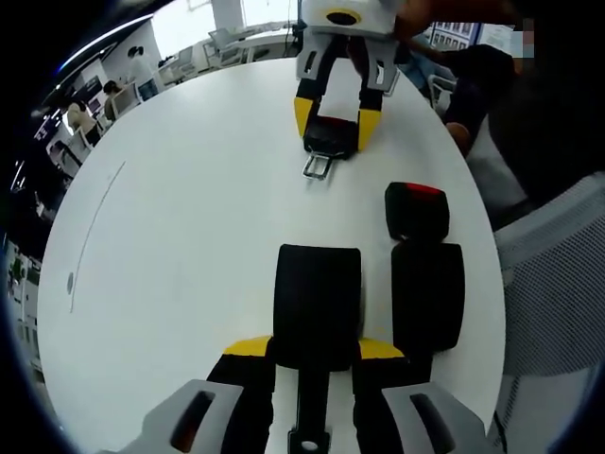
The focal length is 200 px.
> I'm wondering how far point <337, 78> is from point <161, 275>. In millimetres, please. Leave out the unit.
423
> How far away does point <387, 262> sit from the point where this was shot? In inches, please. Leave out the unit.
5.9
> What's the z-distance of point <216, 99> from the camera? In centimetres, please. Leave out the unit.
27.3
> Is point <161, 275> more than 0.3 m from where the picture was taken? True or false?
false
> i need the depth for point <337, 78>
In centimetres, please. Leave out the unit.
29.4
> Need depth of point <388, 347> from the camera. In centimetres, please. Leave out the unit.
8.5
